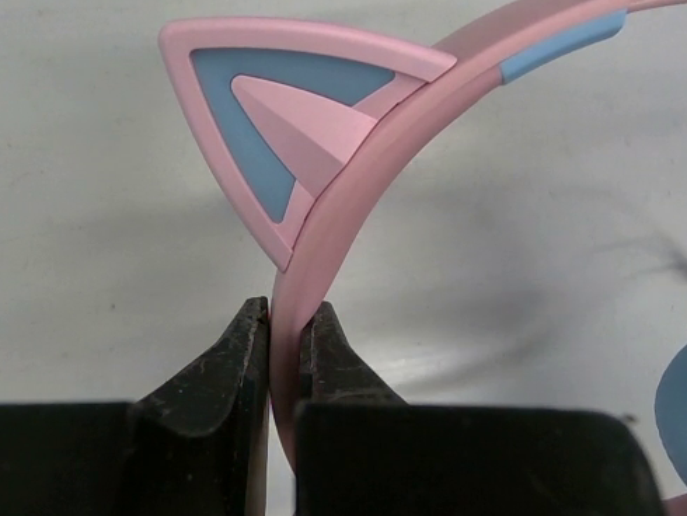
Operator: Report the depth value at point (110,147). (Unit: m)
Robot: 0.245
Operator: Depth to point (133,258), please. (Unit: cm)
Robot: 24.9
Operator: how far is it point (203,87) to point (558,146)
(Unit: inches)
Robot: 9.2
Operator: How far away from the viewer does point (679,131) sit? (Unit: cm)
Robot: 30.3
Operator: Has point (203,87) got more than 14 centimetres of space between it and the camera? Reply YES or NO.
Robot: NO.
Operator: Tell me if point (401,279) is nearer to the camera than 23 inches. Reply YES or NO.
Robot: YES.
